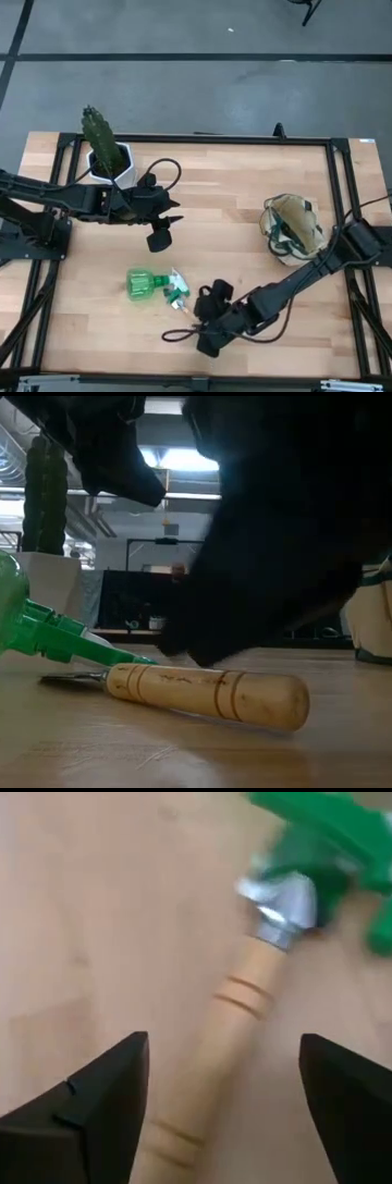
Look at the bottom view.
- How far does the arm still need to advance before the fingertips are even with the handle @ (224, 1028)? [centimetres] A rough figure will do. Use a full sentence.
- The axial distance from the jaws to the handle @ (224, 1028) is 2 cm.
